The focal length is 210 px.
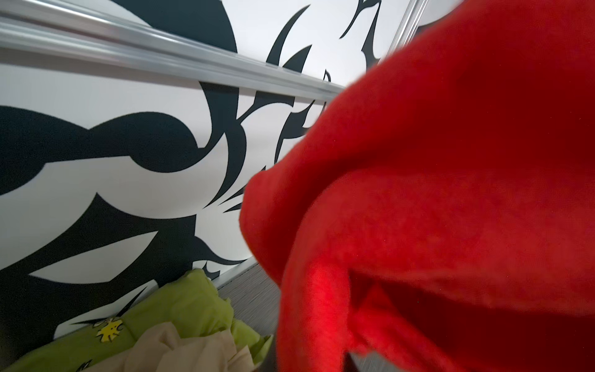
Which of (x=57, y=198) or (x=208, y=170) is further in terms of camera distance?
(x=208, y=170)

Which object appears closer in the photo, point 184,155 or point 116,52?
point 116,52

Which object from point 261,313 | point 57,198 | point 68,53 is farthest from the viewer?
point 261,313

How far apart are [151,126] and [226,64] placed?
4.42 inches

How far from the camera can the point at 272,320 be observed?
1.455 ft

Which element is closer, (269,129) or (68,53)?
(68,53)

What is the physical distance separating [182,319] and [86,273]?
14.3 cm

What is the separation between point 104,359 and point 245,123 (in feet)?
1.159

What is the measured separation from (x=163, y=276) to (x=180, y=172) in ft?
0.667

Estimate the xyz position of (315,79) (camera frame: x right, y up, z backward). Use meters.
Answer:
(0.023, 0.167, -0.372)

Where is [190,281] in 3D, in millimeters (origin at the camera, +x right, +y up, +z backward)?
(-205, -174, -379)

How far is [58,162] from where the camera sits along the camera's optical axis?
21.0 cm

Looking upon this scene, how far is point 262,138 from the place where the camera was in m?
0.386

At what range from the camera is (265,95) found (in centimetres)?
34.2

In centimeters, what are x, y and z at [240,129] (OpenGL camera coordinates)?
(-10.3, 7.7, -34.0)

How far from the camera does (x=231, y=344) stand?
0.317 m

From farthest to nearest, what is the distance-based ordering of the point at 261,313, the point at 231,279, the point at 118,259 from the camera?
the point at 231,279 → the point at 261,313 → the point at 118,259

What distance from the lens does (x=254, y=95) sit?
32.7 centimetres

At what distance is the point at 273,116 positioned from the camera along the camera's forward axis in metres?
0.380

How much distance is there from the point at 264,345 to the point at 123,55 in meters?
0.418

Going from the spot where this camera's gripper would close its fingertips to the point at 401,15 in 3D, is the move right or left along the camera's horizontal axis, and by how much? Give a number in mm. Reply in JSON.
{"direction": "right", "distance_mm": 248}

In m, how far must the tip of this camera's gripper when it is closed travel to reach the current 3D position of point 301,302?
0.048

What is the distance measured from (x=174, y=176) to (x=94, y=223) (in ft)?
0.333

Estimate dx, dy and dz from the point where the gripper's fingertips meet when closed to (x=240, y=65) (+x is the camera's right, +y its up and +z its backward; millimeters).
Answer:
(-75, 179, -156)

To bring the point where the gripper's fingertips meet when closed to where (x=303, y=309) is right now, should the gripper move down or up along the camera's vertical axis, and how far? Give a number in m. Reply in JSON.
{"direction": "up", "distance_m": 0.021}

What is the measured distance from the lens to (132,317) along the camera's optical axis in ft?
1.050

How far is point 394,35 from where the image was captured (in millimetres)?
547
